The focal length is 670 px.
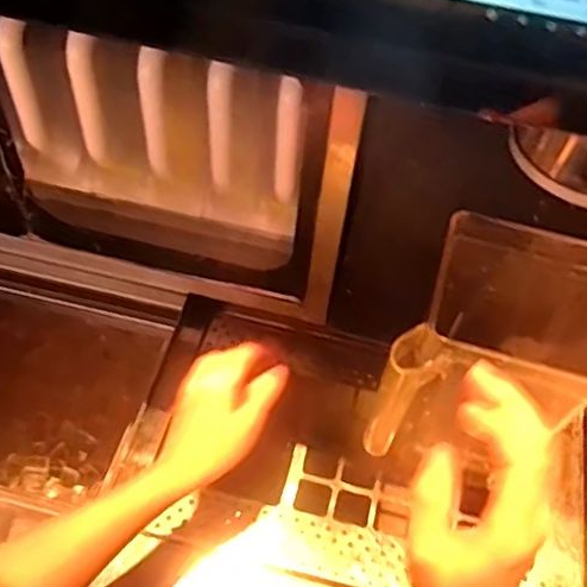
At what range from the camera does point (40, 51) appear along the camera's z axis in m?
0.61

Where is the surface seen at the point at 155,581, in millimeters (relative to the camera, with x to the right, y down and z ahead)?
(-125, 261, 585)

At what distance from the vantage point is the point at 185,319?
771 millimetres

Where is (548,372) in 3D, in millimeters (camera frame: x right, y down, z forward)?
(184, 59, 486)

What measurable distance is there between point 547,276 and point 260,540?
354 millimetres

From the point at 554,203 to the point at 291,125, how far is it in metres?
0.22

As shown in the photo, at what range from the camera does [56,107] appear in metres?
0.66

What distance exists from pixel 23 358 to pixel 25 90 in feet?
1.97

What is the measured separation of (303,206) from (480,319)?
0.670 ft

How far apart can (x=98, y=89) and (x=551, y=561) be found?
0.60 m

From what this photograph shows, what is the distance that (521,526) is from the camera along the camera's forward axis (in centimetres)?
29.3

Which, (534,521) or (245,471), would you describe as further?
(245,471)

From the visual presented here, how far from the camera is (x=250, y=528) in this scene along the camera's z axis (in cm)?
62.4

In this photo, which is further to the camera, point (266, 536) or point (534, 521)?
point (266, 536)

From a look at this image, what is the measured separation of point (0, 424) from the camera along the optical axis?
43.07 inches

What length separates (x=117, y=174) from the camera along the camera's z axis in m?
0.71

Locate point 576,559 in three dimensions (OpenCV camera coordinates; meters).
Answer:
(0.268, 0.253, 0.620)

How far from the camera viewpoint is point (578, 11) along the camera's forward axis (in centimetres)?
28.2

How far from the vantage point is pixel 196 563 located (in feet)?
1.97

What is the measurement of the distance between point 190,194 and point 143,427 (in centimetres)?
24.1
